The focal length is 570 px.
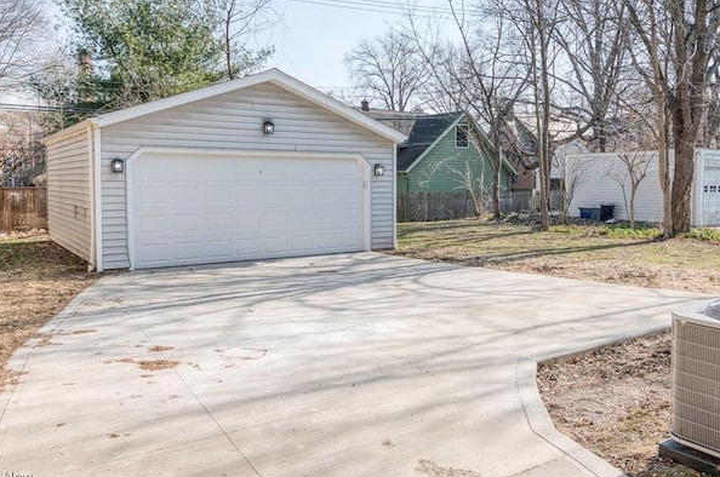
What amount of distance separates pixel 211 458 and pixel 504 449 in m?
1.56

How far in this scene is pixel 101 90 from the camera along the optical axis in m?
19.6

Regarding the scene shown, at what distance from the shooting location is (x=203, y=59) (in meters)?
20.4

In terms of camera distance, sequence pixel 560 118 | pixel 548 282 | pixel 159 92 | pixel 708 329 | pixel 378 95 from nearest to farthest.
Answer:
pixel 708 329 < pixel 548 282 < pixel 159 92 < pixel 560 118 < pixel 378 95

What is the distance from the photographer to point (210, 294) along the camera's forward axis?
7.49 metres

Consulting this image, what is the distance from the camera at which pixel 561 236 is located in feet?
50.4

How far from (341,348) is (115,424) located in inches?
83.0

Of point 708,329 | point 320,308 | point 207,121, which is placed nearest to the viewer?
point 708,329

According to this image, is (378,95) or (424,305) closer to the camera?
(424,305)

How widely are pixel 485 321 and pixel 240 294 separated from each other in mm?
3274

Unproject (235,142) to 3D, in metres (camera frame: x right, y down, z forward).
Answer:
(-2.27, -1.76, 10.36)

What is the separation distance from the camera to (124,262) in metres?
9.53

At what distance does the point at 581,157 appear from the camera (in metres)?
21.8

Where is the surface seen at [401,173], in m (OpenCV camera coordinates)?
(1.69, -2.62, 23.00)

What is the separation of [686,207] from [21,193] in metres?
19.0

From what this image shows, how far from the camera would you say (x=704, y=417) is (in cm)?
284

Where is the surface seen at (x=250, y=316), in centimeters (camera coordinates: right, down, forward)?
(-121, 86, 627)

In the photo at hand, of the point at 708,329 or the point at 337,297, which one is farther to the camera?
the point at 337,297

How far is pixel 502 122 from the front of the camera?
21.4 meters

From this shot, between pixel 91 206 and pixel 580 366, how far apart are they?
8.03 meters

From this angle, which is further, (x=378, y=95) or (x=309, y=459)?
(x=378, y=95)

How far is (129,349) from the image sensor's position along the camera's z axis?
4.98 m

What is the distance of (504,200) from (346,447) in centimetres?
2147
